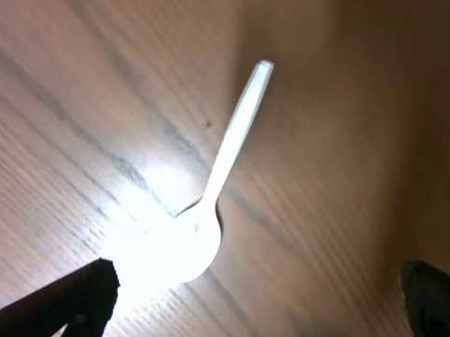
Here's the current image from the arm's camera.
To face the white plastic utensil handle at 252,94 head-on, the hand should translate 0.2 centimeters to the left and 2.8 centimeters up.
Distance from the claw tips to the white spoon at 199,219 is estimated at 12.8 centimeters.
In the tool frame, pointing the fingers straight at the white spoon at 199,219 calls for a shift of 4.0 centimeters to the left and 5.5 centimeters down.
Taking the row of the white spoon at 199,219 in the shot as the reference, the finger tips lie below it.
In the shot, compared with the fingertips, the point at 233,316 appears lower.
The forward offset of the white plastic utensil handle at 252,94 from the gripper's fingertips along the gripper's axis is 13.1 centimeters.
